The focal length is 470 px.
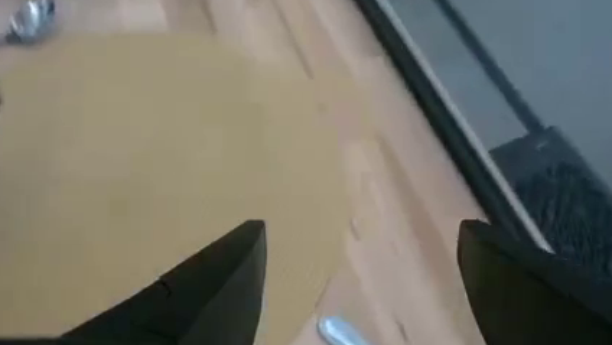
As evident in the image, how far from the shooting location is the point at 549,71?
71.80 inches

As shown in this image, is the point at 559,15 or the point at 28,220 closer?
the point at 28,220

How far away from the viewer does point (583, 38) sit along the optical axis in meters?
1.97

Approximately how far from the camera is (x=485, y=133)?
159.9cm

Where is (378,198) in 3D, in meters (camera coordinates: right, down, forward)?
(0.068, 0.024, 0.435)

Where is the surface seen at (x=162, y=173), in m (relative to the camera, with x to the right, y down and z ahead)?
(-0.127, 0.001, 0.416)

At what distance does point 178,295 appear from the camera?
0.226 ft

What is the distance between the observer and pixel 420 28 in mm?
1850

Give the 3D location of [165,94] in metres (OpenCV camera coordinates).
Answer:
(-0.140, -0.078, 0.465)

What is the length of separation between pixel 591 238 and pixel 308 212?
51.6 centimetres

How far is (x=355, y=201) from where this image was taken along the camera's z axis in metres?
0.43

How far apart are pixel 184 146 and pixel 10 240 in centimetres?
15.5

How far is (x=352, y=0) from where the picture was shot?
58.5cm

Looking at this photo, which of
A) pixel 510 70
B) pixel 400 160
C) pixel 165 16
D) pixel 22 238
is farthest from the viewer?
pixel 510 70

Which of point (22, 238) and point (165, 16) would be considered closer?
point (22, 238)

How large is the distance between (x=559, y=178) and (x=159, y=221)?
64.5 cm

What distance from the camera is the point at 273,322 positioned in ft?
1.19

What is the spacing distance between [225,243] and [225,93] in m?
0.40

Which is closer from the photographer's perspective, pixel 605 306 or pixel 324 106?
pixel 605 306

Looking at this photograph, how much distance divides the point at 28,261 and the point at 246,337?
13.28 inches

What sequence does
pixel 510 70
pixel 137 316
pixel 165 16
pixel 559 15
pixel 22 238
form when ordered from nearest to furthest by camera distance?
pixel 137 316, pixel 22 238, pixel 165 16, pixel 510 70, pixel 559 15

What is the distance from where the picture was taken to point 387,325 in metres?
0.37

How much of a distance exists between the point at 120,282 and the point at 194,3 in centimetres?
33.4
